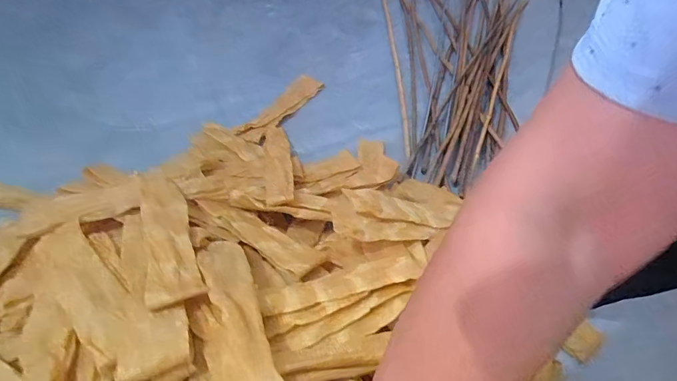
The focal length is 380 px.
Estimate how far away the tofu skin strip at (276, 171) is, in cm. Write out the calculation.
Edges: (276, 127), (280, 204)
Physical span ≈ 19.4 cm
Apparent span = √((280 − 276)² + (204 − 127)²) = 77 px
Distance from the camera = focal length × physical span ÷ apparent span = 380 × 19.4 ÷ 77 = 95.7 cm
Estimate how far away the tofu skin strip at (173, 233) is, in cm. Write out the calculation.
Edges: (159, 173), (167, 306)
Physical span ≈ 23.6 cm
Apparent span = √((167 − 159)² + (306 − 173)²) = 133 px
Distance from the camera = focal length × physical span ÷ apparent span = 380 × 23.6 ÷ 133 = 67.4 cm
